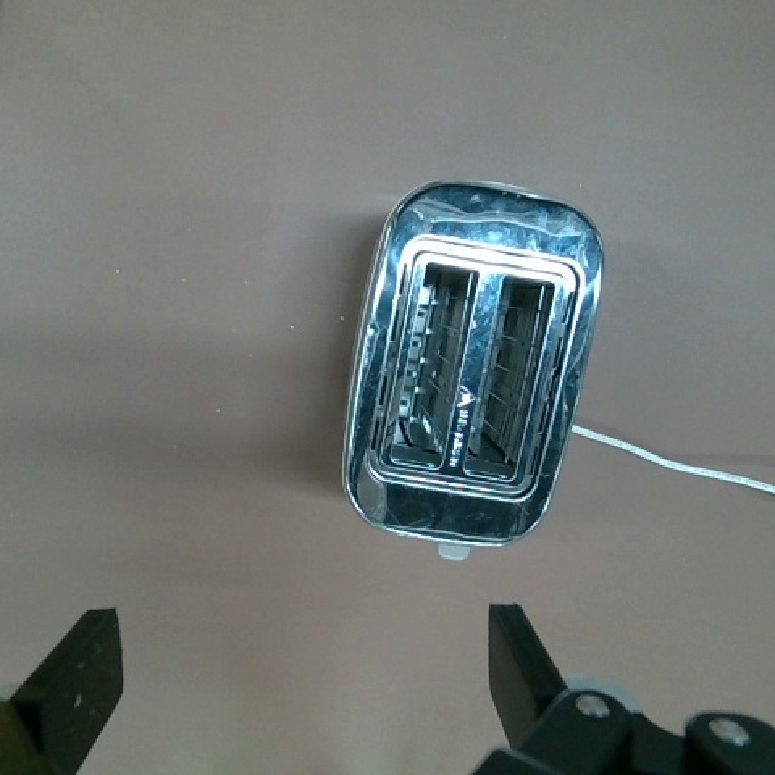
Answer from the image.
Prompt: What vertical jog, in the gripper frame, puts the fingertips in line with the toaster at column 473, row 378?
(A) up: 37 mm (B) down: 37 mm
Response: A

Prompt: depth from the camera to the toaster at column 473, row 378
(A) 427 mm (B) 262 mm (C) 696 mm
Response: A

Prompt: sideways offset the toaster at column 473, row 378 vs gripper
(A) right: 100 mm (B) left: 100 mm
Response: A

